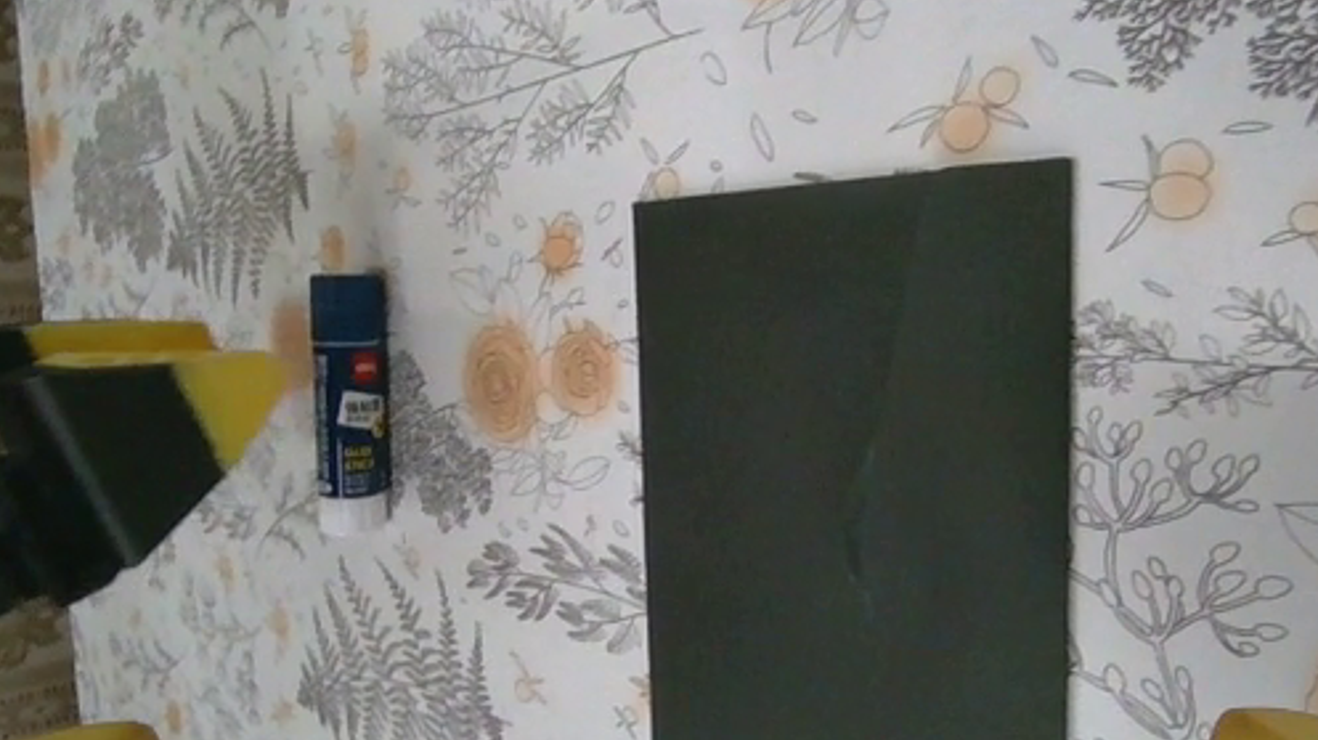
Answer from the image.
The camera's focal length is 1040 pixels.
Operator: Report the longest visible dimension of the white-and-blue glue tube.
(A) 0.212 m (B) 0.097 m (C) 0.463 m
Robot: (B)
